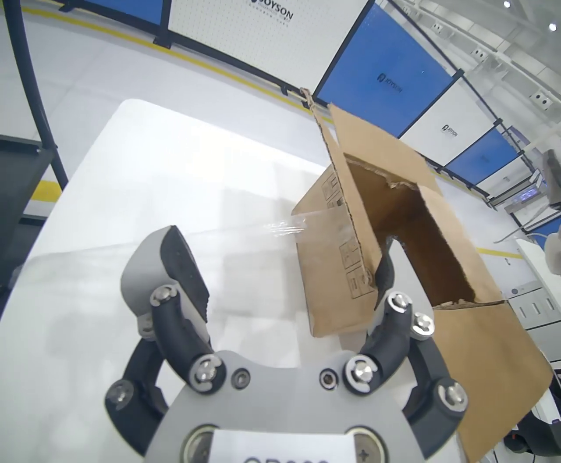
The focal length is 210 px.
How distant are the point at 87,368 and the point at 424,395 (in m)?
0.280

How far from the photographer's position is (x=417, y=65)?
2.048 m

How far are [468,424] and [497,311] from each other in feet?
0.729

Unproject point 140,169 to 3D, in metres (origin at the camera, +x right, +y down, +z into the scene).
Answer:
(-0.231, -0.099, 0.324)

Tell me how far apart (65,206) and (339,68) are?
2534 mm

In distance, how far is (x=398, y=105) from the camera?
2.434 m

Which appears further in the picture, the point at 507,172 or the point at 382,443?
the point at 507,172

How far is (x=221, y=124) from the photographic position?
1467 mm

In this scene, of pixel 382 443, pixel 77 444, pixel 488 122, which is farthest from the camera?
pixel 488 122

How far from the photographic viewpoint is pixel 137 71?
1348mm

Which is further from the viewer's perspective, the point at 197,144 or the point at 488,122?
the point at 488,122

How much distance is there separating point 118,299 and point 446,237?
47.3cm

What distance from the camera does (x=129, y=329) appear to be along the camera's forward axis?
22.0 cm

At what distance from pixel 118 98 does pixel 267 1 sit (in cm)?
139.2

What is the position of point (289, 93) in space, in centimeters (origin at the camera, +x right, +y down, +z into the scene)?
(4.7, -147.9, 219.6)

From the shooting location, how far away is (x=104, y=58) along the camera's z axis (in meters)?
1.267

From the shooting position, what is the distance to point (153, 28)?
160.4cm

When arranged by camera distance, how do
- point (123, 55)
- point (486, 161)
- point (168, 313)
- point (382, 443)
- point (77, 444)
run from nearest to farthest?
point (382, 443) → point (168, 313) → point (77, 444) → point (123, 55) → point (486, 161)

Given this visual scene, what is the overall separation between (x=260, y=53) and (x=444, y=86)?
6.890ft

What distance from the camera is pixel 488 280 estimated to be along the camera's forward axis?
0.340m

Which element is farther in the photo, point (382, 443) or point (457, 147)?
point (457, 147)

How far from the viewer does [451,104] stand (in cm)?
246.2

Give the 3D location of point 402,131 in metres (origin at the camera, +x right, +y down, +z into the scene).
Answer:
(1.572, -1.346, 2.745)
